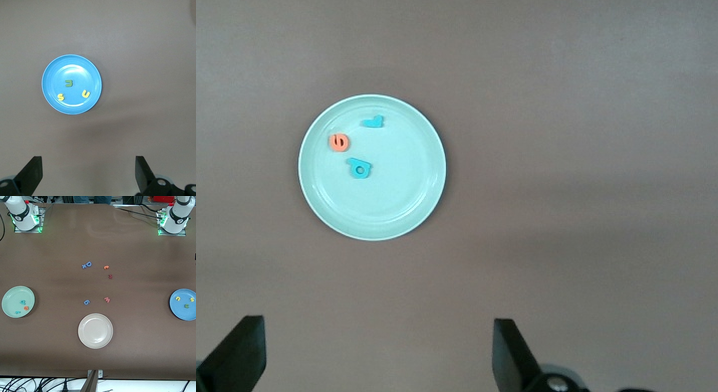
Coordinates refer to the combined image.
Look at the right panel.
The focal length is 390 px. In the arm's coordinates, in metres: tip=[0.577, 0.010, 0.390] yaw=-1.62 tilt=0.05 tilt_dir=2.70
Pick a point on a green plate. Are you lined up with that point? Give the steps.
Green plate: at (387, 206)
Where the gripper would land: (403, 183)
Offset right in the picture ≈ -0.023 m
Offset up in the picture ≈ -0.032 m
Picture right, in the arm's axes = (cos(yaw), sin(yaw)) = (cos(-1.62), sin(-1.62)) = (-0.049, -0.999)
Picture up, in the arm's axes = (-sin(yaw), cos(yaw)) = (0.999, -0.049)
Move = offset right × picture right + offset up × picture up = -0.023 × (-0.049, -0.999) + (-0.032) × (0.999, -0.049) = (-0.031, 0.025) m
Goal = tip + move = (0.577, 0.010) + (-0.031, 0.025) = (0.546, 0.035) m
Length of the move = √((-0.031)² + 0.025²) = 0.040 m
Lined up (within 0.02 m)? 0.040 ≥ 0.02, so no
